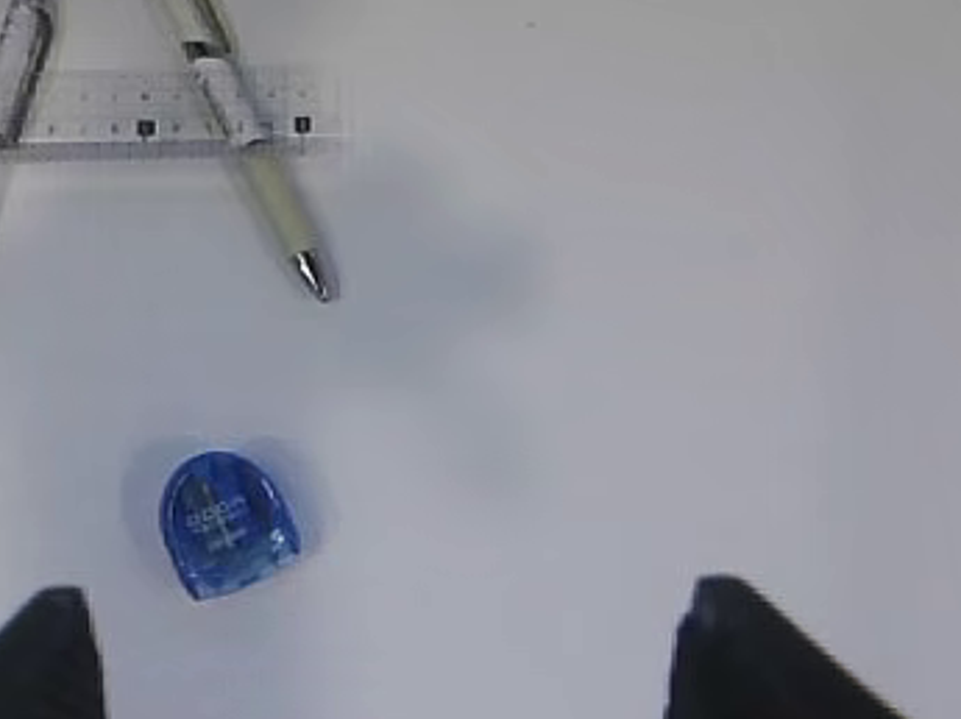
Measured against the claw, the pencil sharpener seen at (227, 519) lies left.
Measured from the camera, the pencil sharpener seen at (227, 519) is 15.7 inches away.
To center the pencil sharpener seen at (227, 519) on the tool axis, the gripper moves 1.5 inches left and 5.6 inches down.
